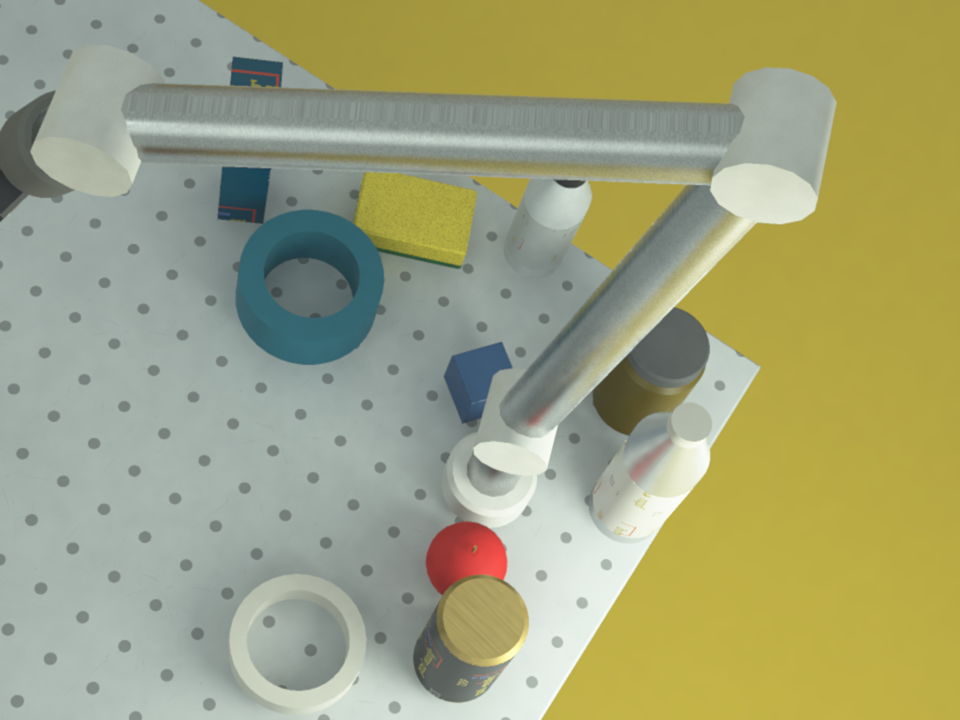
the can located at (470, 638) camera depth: 1.26 metres
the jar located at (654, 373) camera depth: 1.37 metres
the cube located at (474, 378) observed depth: 1.42 metres
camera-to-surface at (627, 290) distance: 1.06 metres
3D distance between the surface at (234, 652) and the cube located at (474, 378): 0.28 metres
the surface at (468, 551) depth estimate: 1.35 metres
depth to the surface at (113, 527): 1.37 metres
